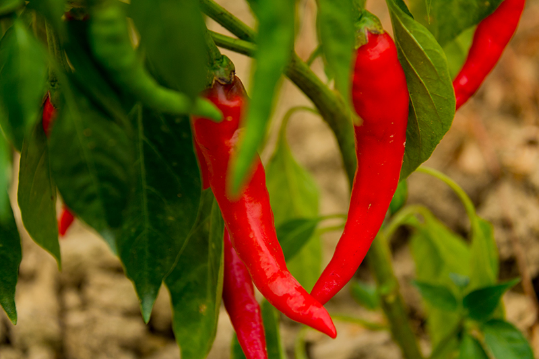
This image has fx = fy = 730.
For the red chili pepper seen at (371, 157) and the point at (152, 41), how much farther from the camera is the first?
3.3 inches.
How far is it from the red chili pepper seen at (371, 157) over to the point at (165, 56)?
4.2 inches.
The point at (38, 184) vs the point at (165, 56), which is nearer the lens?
The point at (165, 56).
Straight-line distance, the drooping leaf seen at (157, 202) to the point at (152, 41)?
3.2 inches.
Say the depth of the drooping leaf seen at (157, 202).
9.7 inches.
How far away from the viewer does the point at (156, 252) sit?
9.6 inches.
